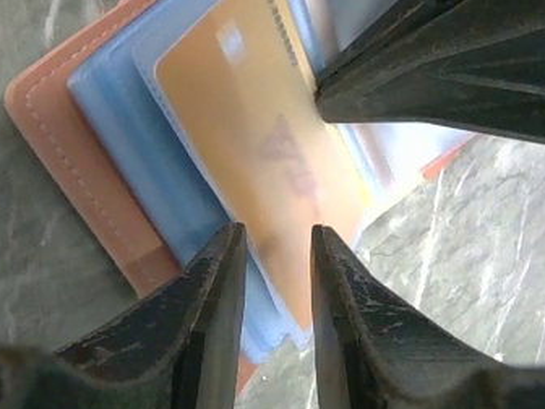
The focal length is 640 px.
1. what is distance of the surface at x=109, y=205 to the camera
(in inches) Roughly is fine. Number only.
6
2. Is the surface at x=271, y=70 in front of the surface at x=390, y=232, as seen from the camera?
Yes.
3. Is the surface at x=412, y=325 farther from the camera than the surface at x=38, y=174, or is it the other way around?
surface at x=38, y=174
